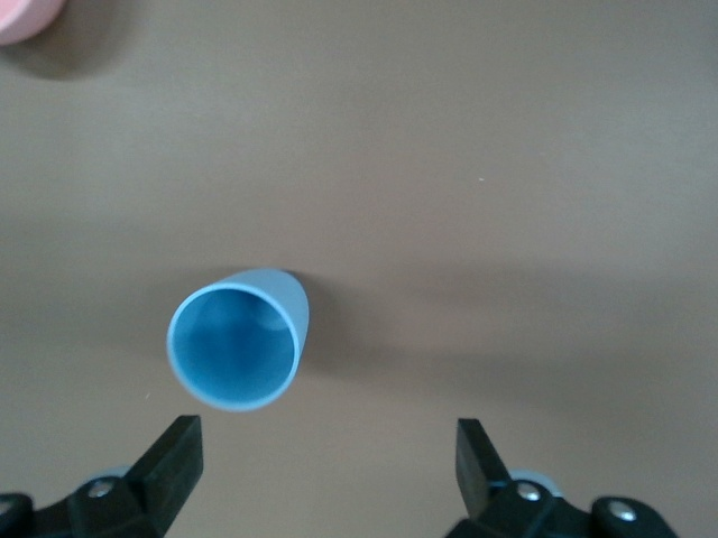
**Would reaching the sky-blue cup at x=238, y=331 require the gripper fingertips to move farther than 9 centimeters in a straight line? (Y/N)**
Y

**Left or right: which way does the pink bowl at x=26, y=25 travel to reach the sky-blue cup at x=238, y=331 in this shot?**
right

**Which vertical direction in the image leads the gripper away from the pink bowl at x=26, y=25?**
down

